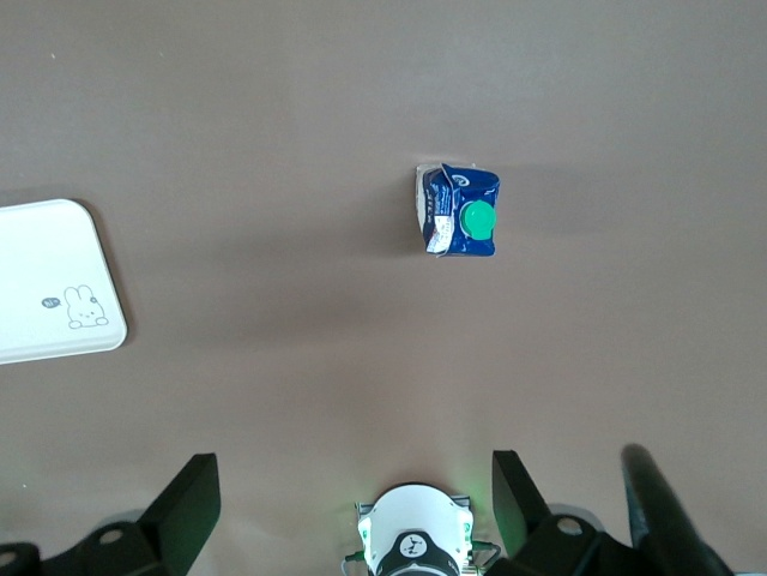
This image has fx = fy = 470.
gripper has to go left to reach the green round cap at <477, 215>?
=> Nope.
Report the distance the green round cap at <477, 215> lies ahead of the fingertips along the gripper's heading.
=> 267 millimetres more.
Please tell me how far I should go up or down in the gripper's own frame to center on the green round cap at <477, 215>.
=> Move the gripper 97 millimetres up.
